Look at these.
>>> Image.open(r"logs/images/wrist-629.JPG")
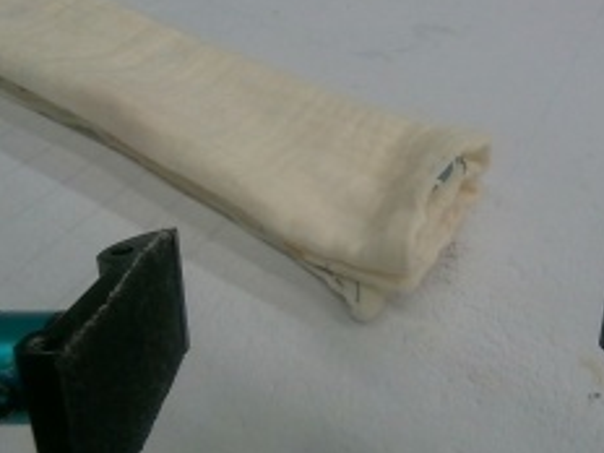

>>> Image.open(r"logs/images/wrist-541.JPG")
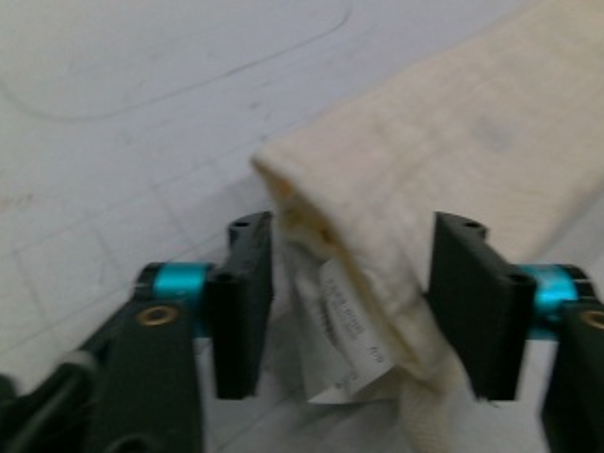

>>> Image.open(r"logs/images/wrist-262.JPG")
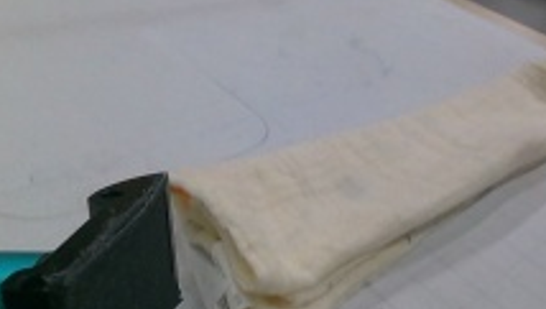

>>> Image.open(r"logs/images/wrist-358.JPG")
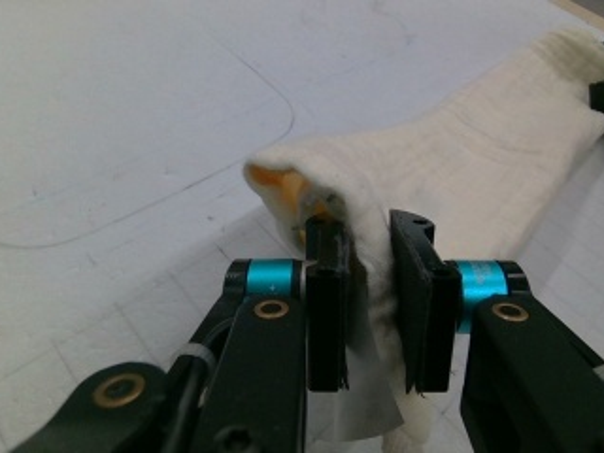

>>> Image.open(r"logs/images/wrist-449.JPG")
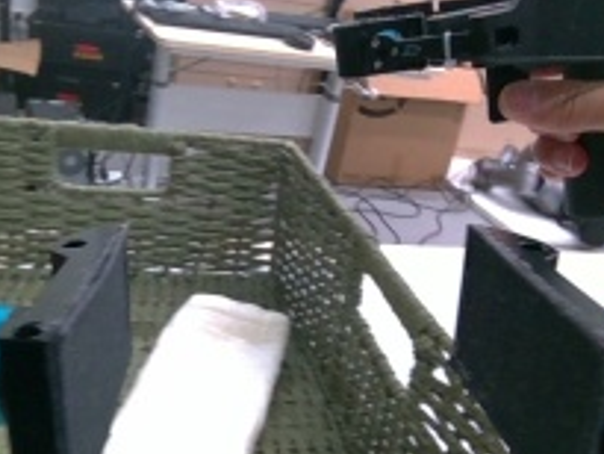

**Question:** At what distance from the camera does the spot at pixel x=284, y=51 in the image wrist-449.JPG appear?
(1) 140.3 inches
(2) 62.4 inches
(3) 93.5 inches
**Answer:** (2)

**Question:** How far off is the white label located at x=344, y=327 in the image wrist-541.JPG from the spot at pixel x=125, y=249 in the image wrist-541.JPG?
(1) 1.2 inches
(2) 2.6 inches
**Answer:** (2)

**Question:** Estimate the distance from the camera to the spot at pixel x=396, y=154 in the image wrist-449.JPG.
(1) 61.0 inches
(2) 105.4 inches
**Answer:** (2)

